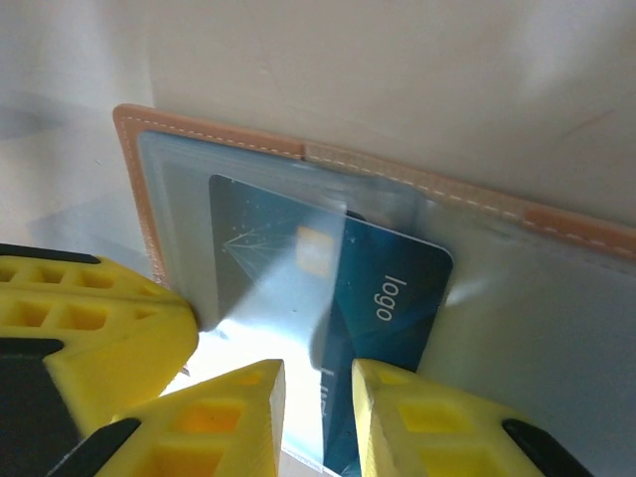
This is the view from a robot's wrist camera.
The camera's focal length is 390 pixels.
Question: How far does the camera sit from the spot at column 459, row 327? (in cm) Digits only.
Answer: 7.6

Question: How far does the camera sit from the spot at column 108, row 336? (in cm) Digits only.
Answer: 9.5

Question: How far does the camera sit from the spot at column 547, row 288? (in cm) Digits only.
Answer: 6.5

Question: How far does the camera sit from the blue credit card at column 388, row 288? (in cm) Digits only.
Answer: 7.8

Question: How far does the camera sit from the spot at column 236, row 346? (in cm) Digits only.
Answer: 11.6

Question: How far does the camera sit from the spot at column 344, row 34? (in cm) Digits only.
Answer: 6.7

